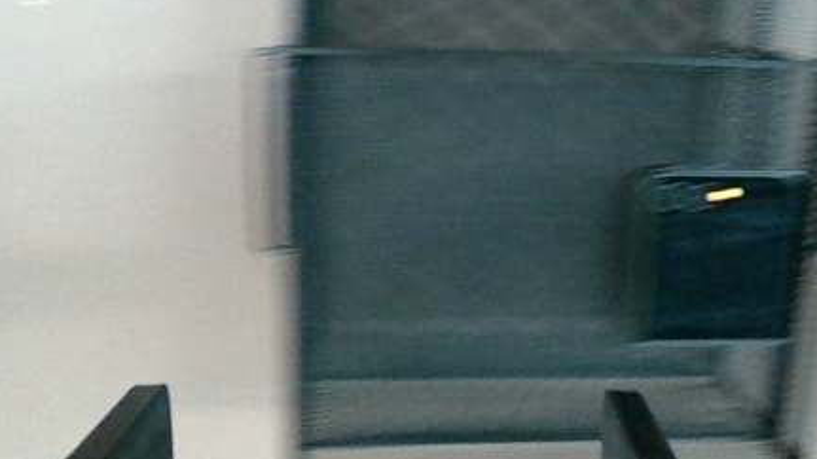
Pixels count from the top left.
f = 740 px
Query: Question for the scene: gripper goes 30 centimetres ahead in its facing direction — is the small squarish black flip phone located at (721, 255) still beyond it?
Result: No.
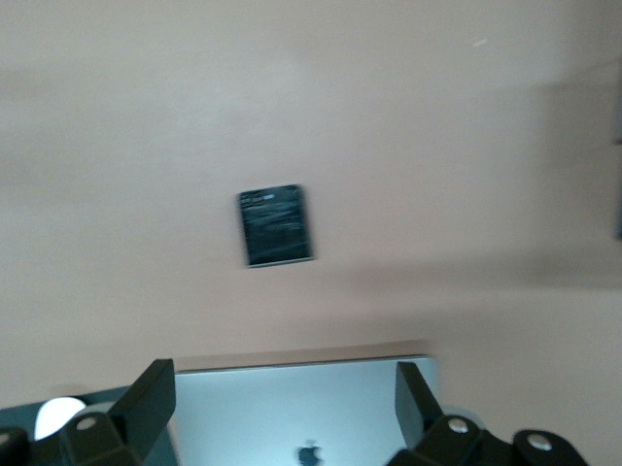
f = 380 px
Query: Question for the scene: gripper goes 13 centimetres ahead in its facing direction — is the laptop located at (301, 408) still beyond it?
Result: Yes.
